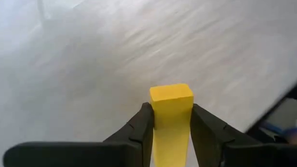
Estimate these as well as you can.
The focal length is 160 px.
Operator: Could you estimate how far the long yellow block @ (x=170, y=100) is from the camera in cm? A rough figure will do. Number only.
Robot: 9
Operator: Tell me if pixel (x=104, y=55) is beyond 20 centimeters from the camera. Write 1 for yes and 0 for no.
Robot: 0
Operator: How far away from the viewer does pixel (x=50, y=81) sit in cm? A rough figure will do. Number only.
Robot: 11
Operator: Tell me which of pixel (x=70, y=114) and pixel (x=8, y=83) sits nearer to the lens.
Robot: pixel (x=8, y=83)
